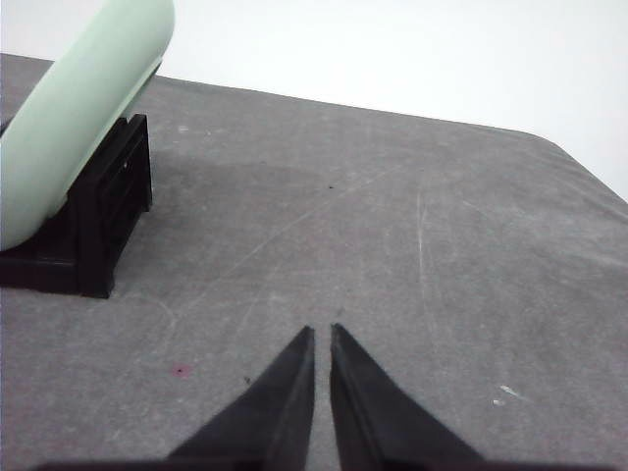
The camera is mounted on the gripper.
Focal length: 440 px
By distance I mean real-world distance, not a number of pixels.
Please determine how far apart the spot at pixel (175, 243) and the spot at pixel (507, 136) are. Estimated: 571 mm.
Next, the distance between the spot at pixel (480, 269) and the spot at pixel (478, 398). About 138 mm, straight-line.
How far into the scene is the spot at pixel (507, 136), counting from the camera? Estimated at 705 mm.
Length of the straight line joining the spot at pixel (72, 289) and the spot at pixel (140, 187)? The distance is about 102 mm.
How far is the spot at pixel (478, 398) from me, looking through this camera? Its depth is about 261 mm.
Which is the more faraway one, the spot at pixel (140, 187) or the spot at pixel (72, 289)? The farther one is the spot at pixel (140, 187).
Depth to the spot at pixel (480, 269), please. 374 mm.
